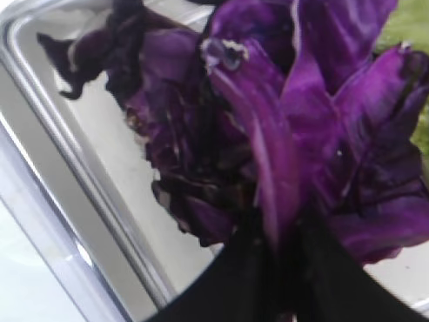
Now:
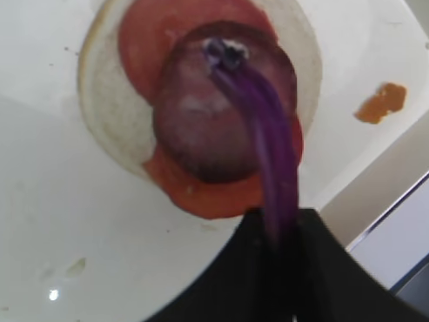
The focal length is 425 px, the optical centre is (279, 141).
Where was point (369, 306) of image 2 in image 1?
on the gripper
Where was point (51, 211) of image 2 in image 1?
out of view
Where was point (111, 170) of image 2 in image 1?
out of view
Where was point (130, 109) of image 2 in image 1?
out of view
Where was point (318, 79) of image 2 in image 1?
out of view
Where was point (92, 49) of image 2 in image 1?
out of view
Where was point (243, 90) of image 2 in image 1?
moved
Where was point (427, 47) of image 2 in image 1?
out of view
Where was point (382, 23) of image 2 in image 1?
out of view
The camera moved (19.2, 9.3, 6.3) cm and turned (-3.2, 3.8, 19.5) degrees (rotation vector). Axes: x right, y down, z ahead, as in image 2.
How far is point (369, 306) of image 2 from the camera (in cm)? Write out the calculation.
Same point in image 1: it moves with the camera, so can't triangulate
Estimated depth ≈ 7.0 cm
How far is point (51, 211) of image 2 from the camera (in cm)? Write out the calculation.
Same point in image 1: out of view, so can't triangulate
Estimated depth ≈ 17.7 cm
